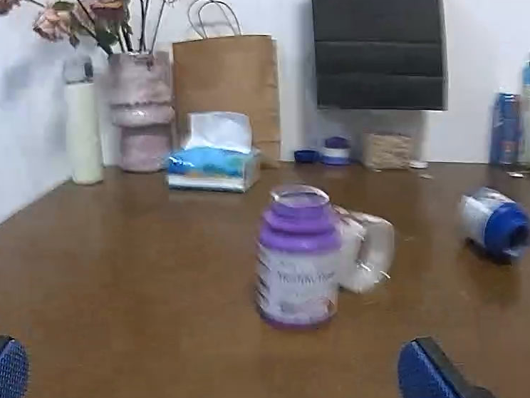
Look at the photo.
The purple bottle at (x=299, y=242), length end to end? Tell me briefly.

The estimated length of the purple bottle at (x=299, y=242) is 11.0cm.

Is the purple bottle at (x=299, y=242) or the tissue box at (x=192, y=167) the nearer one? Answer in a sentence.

Between the purple bottle at (x=299, y=242) and the tissue box at (x=192, y=167), the lens is nearest to the purple bottle.

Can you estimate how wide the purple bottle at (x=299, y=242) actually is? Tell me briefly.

Measured across, the purple bottle at (x=299, y=242) comes to 6.0cm.

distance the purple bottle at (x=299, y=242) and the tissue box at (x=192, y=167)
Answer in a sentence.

A straight line from the purple bottle at (x=299, y=242) to the tissue box at (x=192, y=167) would be 42.0cm long.

